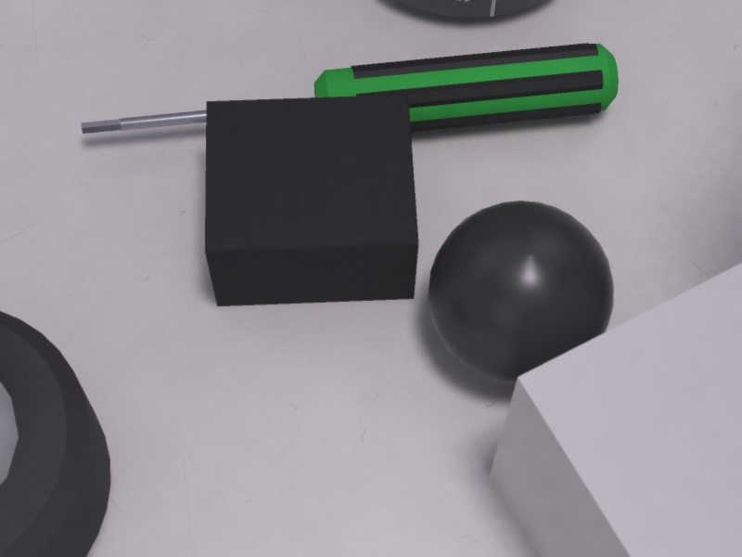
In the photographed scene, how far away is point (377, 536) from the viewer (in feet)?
0.991

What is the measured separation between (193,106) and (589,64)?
0.105m

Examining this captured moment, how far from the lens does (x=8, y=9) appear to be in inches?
14.45

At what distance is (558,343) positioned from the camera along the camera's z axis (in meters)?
0.289

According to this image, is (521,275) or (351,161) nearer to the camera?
(521,275)

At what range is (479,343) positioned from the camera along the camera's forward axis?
0.291 meters

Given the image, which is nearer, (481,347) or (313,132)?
(481,347)

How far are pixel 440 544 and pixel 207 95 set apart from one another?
0.136 metres

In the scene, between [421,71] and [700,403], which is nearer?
[700,403]

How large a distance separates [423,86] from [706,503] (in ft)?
0.456

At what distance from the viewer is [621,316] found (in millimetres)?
327

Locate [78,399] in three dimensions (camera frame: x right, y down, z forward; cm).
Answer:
(-6.3, 2.6, 28.2)

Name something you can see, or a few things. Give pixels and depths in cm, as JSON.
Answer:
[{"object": "block", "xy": [310, 200], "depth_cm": 30.6}]

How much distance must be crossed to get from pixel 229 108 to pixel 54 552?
0.366 ft

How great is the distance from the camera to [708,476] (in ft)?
0.799

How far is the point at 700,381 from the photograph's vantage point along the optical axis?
0.252 meters

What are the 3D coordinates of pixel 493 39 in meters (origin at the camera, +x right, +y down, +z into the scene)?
(0.034, -0.066, 0.364)

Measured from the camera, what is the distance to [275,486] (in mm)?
307
